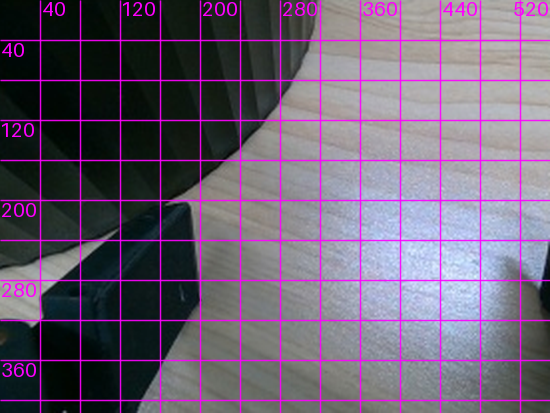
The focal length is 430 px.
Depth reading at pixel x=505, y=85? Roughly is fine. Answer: About 12 centimetres.
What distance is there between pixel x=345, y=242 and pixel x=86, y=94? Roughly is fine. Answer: About 6 centimetres.
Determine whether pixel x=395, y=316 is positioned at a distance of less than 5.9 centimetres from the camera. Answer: Nope.
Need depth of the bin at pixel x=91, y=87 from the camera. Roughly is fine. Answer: About 8 centimetres.
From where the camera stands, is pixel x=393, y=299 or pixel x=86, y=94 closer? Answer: Pixel x=86, y=94.
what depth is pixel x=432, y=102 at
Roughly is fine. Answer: About 12 centimetres.
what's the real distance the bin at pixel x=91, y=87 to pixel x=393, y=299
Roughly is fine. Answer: About 7 centimetres.
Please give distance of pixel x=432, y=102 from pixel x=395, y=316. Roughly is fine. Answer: About 6 centimetres.
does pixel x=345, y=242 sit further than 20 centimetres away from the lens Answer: Nope.
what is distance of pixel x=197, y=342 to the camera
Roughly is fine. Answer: About 10 centimetres.
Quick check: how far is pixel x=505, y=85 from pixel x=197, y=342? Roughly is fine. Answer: About 11 centimetres.
